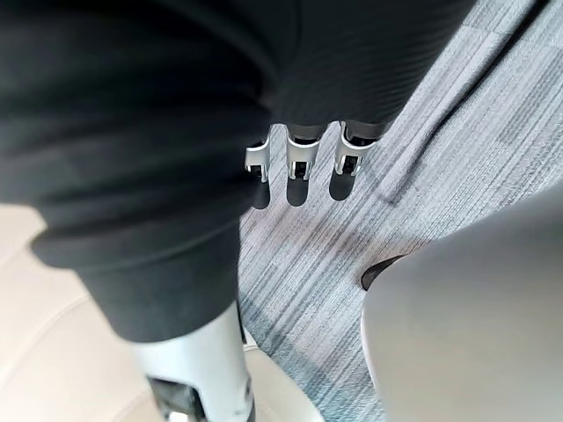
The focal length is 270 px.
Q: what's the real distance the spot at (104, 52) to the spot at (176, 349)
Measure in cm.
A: 5.9 centimeters.
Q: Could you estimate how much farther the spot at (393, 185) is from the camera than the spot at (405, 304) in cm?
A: 44.3 centimeters.
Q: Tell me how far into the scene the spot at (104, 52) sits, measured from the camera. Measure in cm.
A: 3.7 centimeters.
